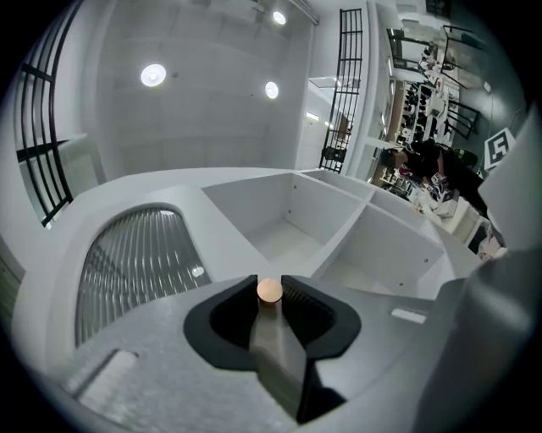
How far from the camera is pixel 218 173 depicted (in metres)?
1.301

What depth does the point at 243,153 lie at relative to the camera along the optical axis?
4.708 m

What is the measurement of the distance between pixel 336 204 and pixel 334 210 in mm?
24

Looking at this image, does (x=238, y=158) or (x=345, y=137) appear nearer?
(x=345, y=137)

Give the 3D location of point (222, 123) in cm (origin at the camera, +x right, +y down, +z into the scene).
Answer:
(-161.9, -312.9, 366.8)

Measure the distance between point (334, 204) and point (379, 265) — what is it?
0.279m

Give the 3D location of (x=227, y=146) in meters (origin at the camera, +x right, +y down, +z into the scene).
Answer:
(-1.546, -2.510, 4.211)

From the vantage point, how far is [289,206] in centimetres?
61.0

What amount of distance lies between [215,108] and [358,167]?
5023 millimetres

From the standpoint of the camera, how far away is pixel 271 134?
4.926 m

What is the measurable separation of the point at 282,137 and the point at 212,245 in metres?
5.804

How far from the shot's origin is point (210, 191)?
13.43 inches

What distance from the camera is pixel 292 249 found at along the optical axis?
490mm

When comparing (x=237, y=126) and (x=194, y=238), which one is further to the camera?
(x=237, y=126)

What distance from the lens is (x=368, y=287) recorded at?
1.157 feet

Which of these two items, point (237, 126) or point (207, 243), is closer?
point (207, 243)

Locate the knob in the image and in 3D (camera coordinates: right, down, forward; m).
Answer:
(269, 289), at (0.000, 0.062, 0.098)

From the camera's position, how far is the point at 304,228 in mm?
575
